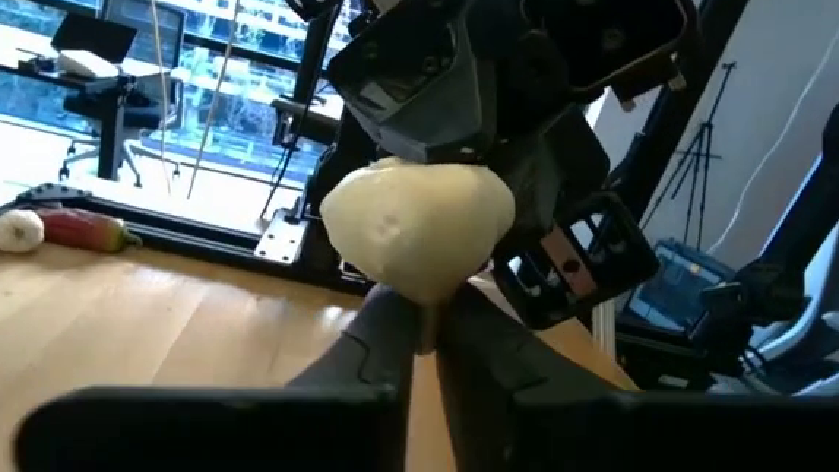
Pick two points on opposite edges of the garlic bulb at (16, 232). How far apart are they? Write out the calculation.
Real size ≈ 4.3 cm
Edge pixels: (16, 211), (16, 252)
Apparent size = 252 − 211 = 41 px
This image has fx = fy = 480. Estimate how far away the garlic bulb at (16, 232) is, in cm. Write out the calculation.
Depth = focal length × real size / apparent size = 480 × 4.3 / 41 = 50.3 cm
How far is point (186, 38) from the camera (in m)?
3.039
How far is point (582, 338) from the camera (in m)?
0.575
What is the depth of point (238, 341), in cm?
47.2
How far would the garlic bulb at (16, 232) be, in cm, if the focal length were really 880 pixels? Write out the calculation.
Depth = focal length × real size / apparent size = 880 × 4.3 / 41 = 92.3 cm
